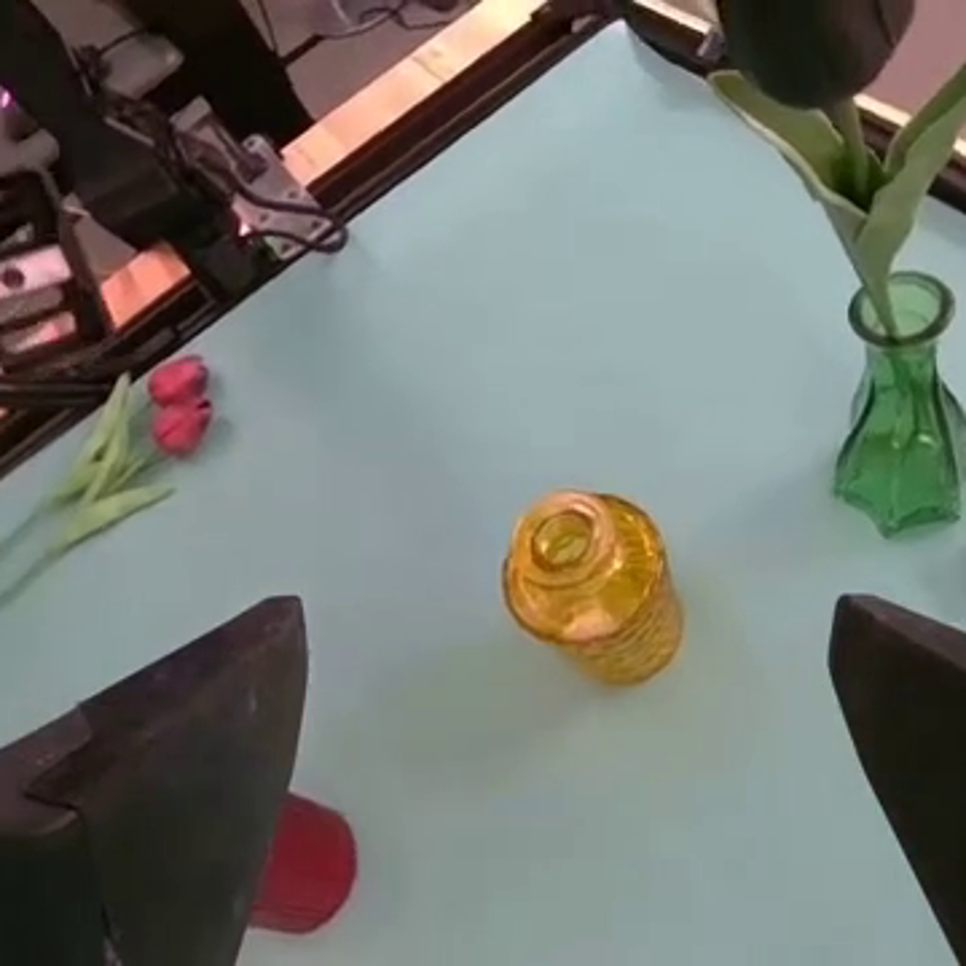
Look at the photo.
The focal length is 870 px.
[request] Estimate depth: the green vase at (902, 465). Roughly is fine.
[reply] 38cm.
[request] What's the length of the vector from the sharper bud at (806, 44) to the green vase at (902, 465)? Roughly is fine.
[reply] 26cm.
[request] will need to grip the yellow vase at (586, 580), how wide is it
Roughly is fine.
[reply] 7cm.
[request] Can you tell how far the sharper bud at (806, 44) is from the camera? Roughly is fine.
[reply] 16cm.
